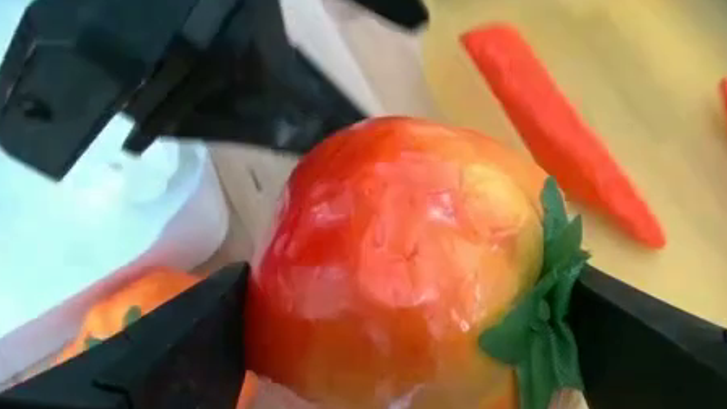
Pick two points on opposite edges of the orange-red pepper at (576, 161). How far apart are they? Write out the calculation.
Actual size: about 13.2 cm
Endpoints: (477, 29), (635, 239)
Apparent size = sqrt((635 - 477)^2 + (239 - 29)^2) = 263 px
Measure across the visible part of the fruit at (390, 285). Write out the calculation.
Actual size: about 4.4 cm
Endpoints: (257, 260), (509, 308)
Apparent size = sqrt((509 - 257)^2 + (308 - 260)^2) = 257 px
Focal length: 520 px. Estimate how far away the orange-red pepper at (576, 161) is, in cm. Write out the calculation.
Depth = focal length * actual size / apparent size = 520 * 13.2 / 263 = 26.1 cm
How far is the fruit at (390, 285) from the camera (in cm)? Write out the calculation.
Depth = focal length * actual size / apparent size = 520 * 4.4 / 257 = 8.9 cm
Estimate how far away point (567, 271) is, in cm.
9.1
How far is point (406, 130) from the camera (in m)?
0.10
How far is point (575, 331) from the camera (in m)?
0.10
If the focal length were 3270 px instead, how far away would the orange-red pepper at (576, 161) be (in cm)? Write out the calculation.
Depth = focal length * actual size / apparent size = 3270 * 13.2 / 263 = 164.1 cm
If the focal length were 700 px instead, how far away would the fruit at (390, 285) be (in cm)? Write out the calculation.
Depth = focal length * actual size / apparent size = 700 * 4.4 / 257 = 12.0 cm
